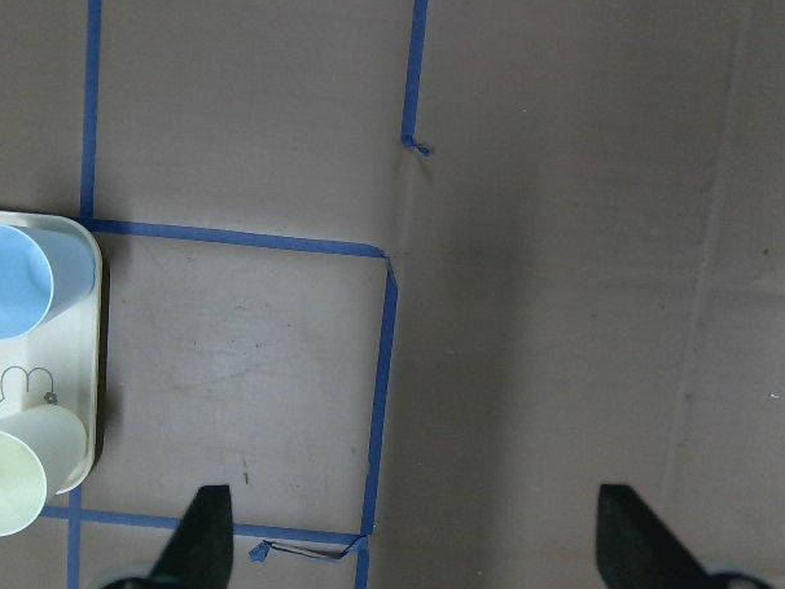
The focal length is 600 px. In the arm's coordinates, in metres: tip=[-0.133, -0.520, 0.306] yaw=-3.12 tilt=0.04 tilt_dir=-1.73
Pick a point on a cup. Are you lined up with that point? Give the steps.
Cup: at (14, 462)
Where the gripper would land: (390, 323)
Error right in the picture ≈ -0.300 m
Error up in the picture ≈ -0.104 m
Picture right, in the arm's axes = (cos(yaw), sin(yaw)) = (cos(-3.12), sin(-3.12)) = (-1.000, -0.022)
Picture up, in the arm's axes = (-sin(yaw), cos(yaw)) = (0.022, -1.000)
Move = error right × picture right + error up × picture up = -0.300 × (-1.000, -0.022) + (-0.104) × (0.022, -1.000) = (0.298, 0.111) m
New position = tip + move = (-0.133, -0.520) + (0.298, 0.111) = (0.165, -0.409) m
Distance to move = √(0.298² + 0.111²) = 0.318 m
Lined up (within 0.02 m)? 0.318 ≥ 0.02, so no
